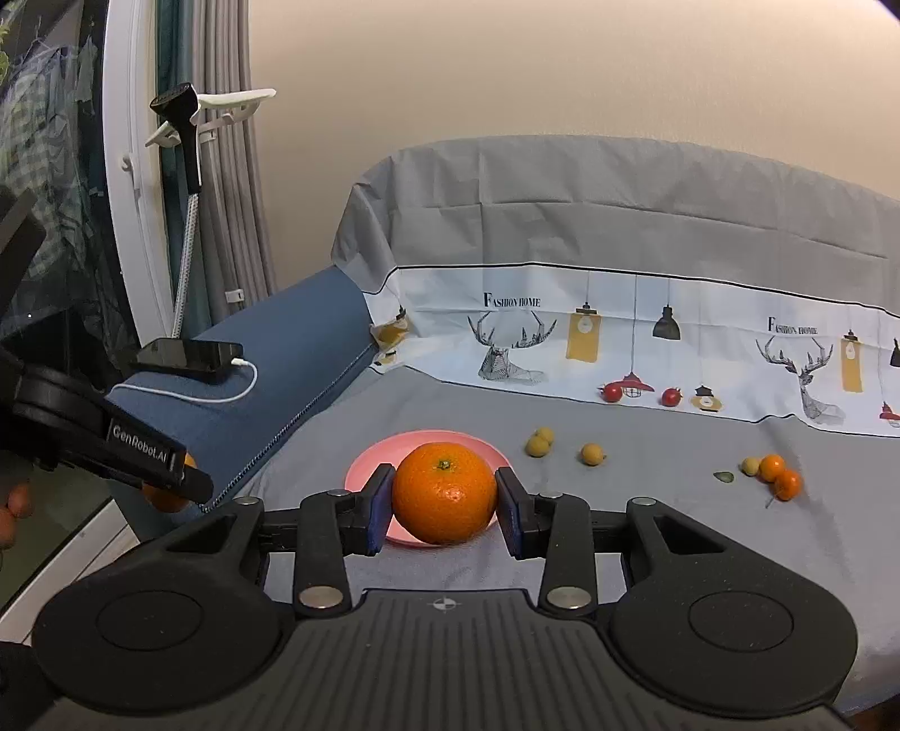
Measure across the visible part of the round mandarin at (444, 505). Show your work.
True span ≈ 3.3 cm
Edge pixels: (444, 442), (444, 545)
Span in pixels = 545 - 442 = 103 px
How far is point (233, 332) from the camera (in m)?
0.577
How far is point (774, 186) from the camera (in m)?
0.611
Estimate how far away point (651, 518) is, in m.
0.081
